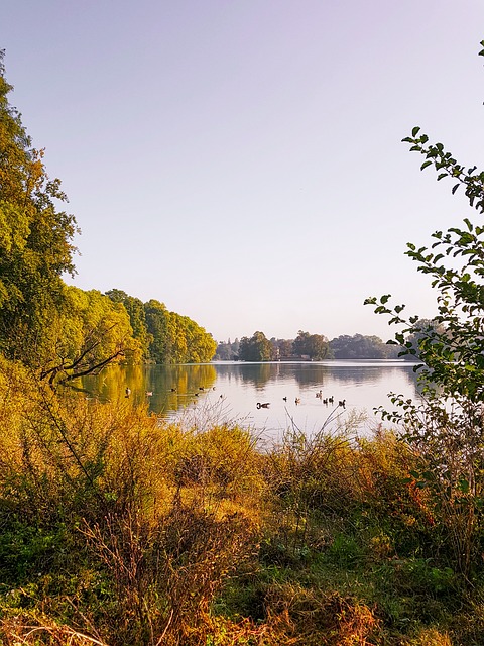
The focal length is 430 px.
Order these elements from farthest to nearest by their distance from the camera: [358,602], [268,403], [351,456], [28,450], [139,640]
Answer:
[268,403]
[351,456]
[28,450]
[358,602]
[139,640]

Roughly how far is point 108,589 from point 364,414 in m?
7.37

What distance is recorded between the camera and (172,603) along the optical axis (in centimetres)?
267

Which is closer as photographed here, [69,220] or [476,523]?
[476,523]

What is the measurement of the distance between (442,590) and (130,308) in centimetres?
7031

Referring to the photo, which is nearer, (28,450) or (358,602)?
(358,602)

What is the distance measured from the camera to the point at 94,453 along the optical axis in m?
5.11

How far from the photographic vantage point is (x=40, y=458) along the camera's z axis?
17.4 ft

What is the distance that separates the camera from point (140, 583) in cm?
281

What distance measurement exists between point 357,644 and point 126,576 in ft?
5.29

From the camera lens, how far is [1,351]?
41.0 ft

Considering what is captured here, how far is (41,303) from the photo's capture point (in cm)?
1473

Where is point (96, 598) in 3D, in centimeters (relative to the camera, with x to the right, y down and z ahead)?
(-111, 209, 331)

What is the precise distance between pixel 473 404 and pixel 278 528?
103 inches

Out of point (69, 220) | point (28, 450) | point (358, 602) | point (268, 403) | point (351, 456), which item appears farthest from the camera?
point (268, 403)

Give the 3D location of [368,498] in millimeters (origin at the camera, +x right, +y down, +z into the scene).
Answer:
(1650, 2281, 5668)

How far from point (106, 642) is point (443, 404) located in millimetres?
3559

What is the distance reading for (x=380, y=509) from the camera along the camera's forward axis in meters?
5.37

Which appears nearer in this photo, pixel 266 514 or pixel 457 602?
pixel 457 602

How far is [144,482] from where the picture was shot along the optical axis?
4.82 metres

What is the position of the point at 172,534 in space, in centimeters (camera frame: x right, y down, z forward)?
(-63, 194, 399)

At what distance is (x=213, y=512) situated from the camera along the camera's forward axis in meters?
4.38

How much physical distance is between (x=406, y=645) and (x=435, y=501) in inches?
58.5
